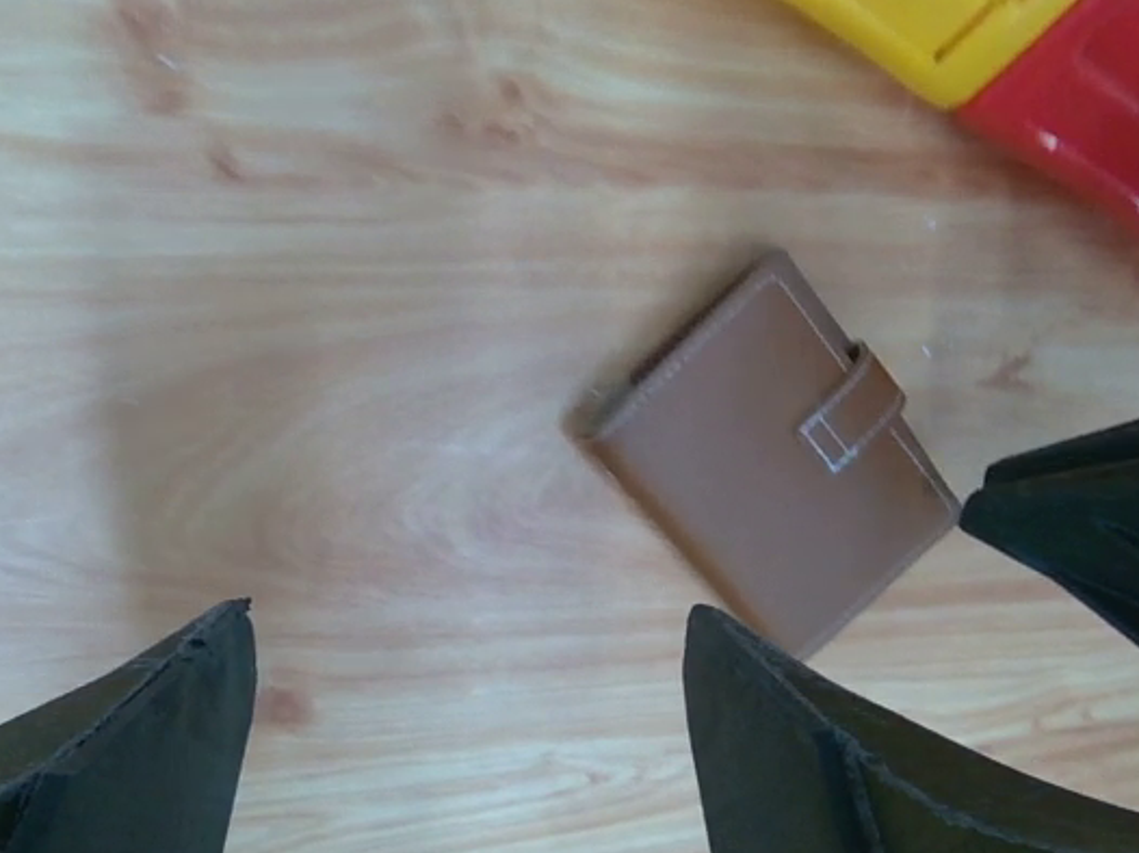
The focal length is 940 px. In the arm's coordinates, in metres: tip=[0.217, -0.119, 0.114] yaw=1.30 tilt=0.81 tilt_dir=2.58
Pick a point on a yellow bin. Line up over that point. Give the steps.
Yellow bin: at (940, 31)
Where the gripper would land: (348, 527)
Offset right in the image ~ 0.150 m
Offset up in the image ~ 0.133 m
Image right, in the arm's axes = (cos(yaw), sin(yaw)) = (cos(1.30), sin(1.30)) = (0.267, 0.964)
Image up, in the arm's axes = (-sin(yaw), cos(yaw)) = (-0.964, 0.267)
Move = offset right * image right + offset up * image up = 0.150 * (0.267, 0.964) + 0.133 * (-0.964, 0.267) = (-0.088, 0.180) m
New position = tip + move = (0.217, -0.119) + (-0.088, 0.180) = (0.129, 0.061) m
Length of the move = sqrt((-0.088)**2 + 0.180**2) = 0.200 m
Lined up already (within 0.02 m)? 0.200 >= 0.02, so no
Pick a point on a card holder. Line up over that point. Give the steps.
Card holder: at (754, 442)
Where the gripper would land: (348, 527)
Offset right in the image ~ 0.115 m
Offset up in the image ~ 0.024 m
Image right, in the arm's axes = (cos(yaw), sin(yaw)) = (cos(1.30), sin(1.30)) = (0.267, 0.964)
Image up, in the arm's axes = (-sin(yaw), cos(yaw)) = (-0.964, 0.267)
Move = offset right * image right + offset up * image up = 0.115 * (0.267, 0.964) + 0.024 * (-0.964, 0.267) = (0.008, 0.117) m
New position = tip + move = (0.217, -0.119) + (0.008, 0.117) = (0.225, -0.002) m
Length of the move = sqrt(0.008**2 + 0.117**2) = 0.117 m
Lined up already (within 0.02 m)? 0.117 >= 0.02, so no
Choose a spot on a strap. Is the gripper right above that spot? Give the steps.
Strap: at (862, 405)
Where the gripper would land: (348, 527)
Offset right in the image ~ 0.149 m
Offset up in the image ~ 0.035 m
Image right, in the arm's axes = (cos(yaw), sin(yaw)) = (cos(1.30), sin(1.30)) = (0.267, 0.964)
Image up, in the arm's axes = (-sin(yaw), cos(yaw)) = (-0.964, 0.267)
Move = offset right * image right + offset up * image up = 0.149 * (0.267, 0.964) + 0.035 * (-0.964, 0.267) = (0.006, 0.153) m
New position = tip + move = (0.217, -0.119) + (0.006, 0.153) = (0.223, 0.034) m
Length of the move = sqrt(0.006**2 + 0.153**2) = 0.153 m
Lined up (within 0.02 m)? 0.153 >= 0.02, so no
